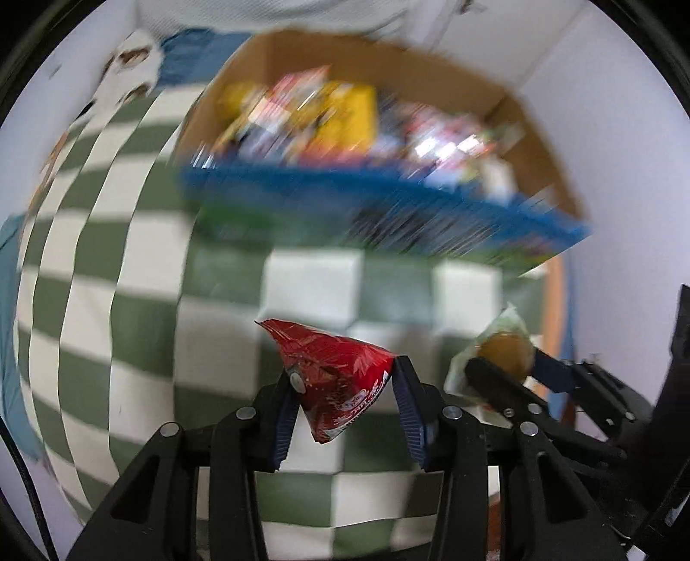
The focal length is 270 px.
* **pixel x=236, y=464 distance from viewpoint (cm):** 5.3
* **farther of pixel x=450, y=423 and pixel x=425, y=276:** pixel x=425, y=276
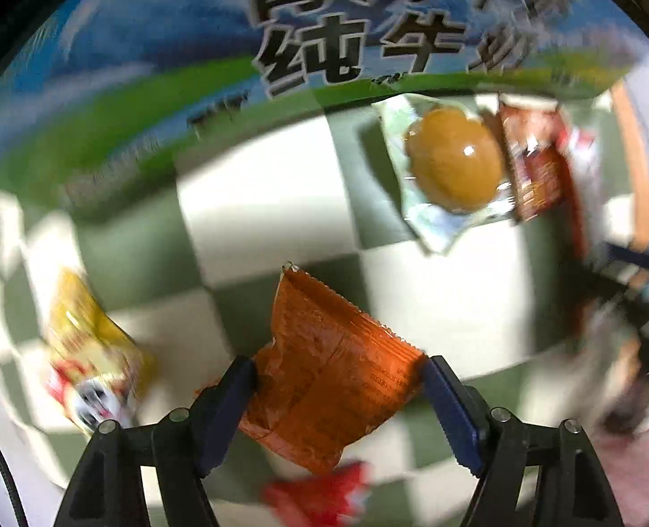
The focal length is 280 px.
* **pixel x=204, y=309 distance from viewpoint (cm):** 13.2
